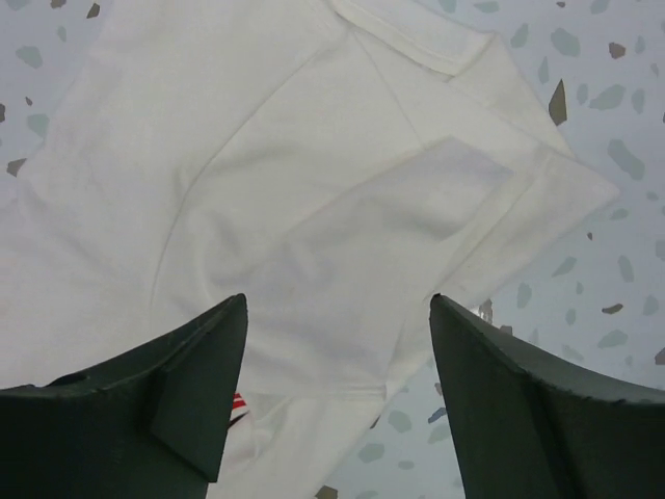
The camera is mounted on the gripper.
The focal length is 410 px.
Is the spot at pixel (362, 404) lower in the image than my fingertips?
Yes.
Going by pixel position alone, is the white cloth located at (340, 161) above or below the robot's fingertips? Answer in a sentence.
The white cloth located at (340, 161) appears above the robot's fingertips in the camera image.
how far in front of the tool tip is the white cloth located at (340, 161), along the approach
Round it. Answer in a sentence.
Measured along the approach axis, the fingertips are short of the white cloth by 12 cm.
